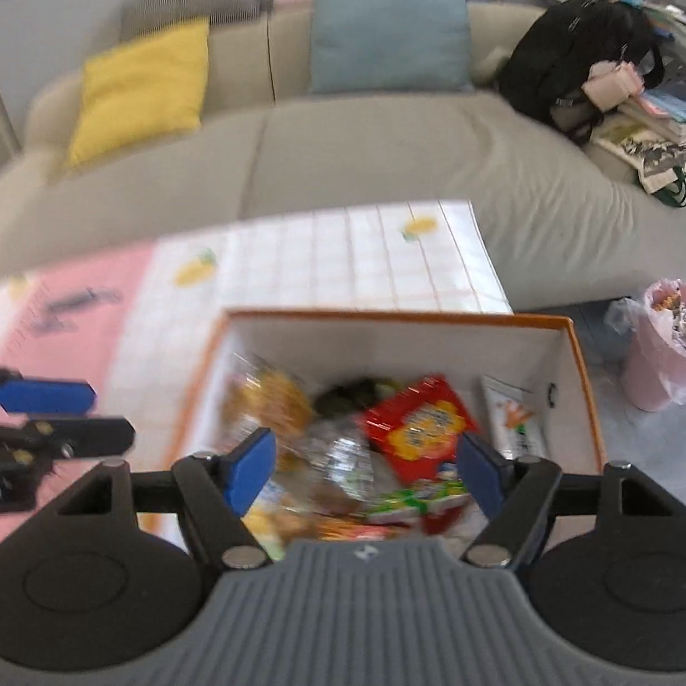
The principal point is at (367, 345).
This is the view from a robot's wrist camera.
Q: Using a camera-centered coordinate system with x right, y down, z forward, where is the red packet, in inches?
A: (1.6, 3.0, 13.5)
